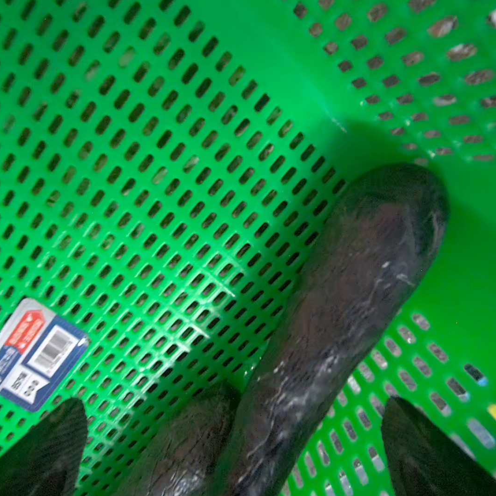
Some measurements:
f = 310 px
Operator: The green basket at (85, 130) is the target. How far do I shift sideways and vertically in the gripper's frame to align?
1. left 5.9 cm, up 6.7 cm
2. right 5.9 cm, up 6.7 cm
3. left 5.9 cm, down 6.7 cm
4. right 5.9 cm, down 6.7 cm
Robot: 1
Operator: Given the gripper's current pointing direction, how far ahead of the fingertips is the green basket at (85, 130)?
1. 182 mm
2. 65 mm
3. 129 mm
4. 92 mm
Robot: 2
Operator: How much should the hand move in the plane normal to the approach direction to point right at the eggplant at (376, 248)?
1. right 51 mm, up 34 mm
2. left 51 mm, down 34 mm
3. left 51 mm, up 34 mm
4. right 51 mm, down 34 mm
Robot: 1
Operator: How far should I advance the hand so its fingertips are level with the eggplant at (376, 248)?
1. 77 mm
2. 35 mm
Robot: 2
